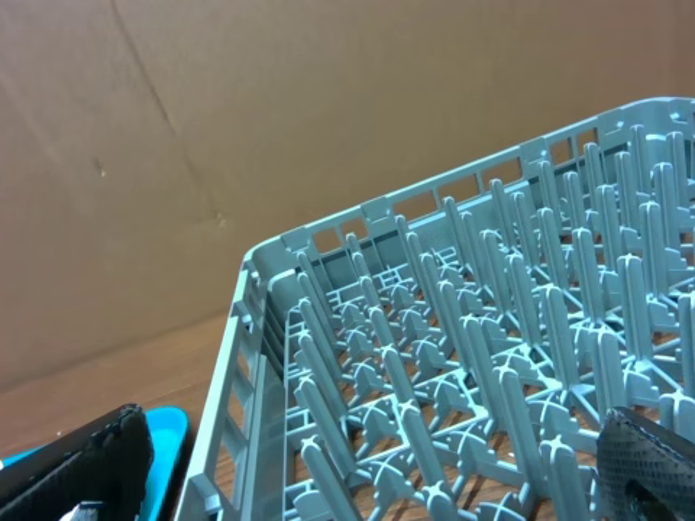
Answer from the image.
Input: Find the distance between the spot at pixel (600, 109) and the teal tray at (168, 426). Give it in mm. Leave out the unit.
Output: 617
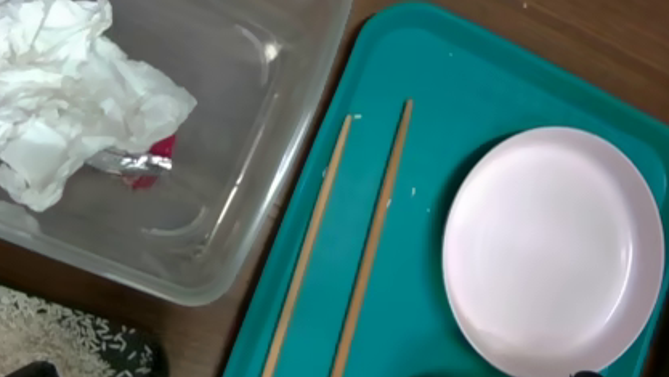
Input: Find the distance between the round white plate at (554, 252) and the spot at pixel (594, 316). Give it in mm. Leave out the unit.
Output: 62
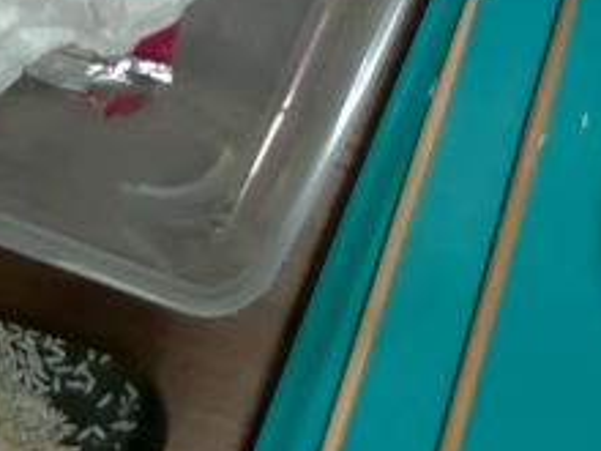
Input: Find the distance between the spot at pixel (124, 422) and the spot at pixel (575, 343). Give it in mm. Leave out the unit.
Output: 182
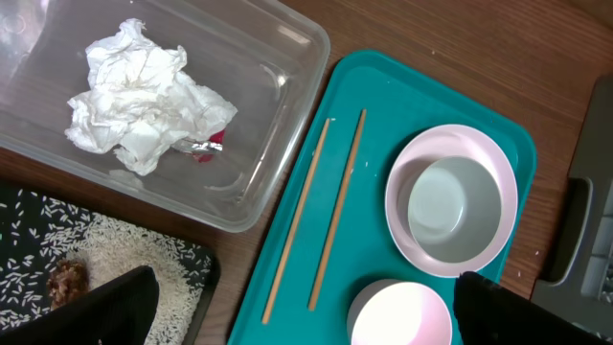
Input: Find the distance between the crumpled white napkin at (145, 96) and the red wrapper at (213, 142). Give it in mm. Leave out the unit.
Output: 69
